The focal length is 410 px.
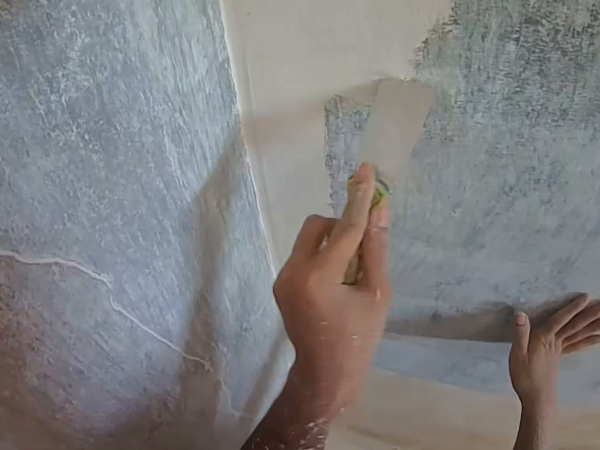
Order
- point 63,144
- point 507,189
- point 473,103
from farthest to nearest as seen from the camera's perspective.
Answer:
point 507,189, point 473,103, point 63,144

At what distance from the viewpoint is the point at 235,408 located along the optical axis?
553mm

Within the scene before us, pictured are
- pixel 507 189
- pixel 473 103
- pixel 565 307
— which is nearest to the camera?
pixel 473 103

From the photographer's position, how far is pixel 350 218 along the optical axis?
10.71 inches

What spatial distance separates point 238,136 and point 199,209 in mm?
80

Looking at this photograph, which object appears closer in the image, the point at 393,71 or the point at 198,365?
the point at 393,71

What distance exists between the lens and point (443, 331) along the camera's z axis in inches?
21.21

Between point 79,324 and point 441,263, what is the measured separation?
0.354 metres

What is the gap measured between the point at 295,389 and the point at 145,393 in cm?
14.6

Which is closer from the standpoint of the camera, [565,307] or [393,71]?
[393,71]

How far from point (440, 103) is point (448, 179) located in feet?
0.255

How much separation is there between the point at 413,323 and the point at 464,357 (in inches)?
4.95

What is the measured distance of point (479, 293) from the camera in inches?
17.11

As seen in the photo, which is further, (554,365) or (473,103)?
(554,365)

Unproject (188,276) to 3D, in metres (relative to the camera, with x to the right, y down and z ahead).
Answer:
(-0.101, 0.047, 0.360)

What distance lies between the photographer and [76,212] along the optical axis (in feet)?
0.717

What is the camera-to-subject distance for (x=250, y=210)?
1.453ft

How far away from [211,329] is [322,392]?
190 millimetres

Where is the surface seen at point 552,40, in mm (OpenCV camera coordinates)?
(164, -119, 207)

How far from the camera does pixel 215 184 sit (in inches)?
14.20

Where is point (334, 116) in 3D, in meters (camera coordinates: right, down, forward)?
(0.028, -0.090, 0.328)

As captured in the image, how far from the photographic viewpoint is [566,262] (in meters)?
0.341

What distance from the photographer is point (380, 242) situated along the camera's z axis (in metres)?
0.274
